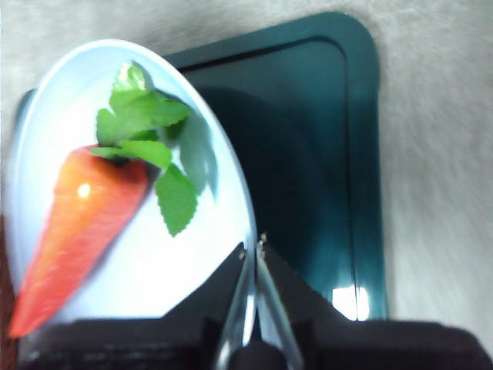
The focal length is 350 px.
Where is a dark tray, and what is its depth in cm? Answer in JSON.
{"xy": [290, 89], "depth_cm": 17.2}
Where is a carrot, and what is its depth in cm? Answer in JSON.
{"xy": [100, 193], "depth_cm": 17.3}
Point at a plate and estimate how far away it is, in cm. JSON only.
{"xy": [149, 269], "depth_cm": 19.0}
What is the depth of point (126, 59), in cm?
15.7
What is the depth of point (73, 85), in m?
0.181
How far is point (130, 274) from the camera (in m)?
0.197
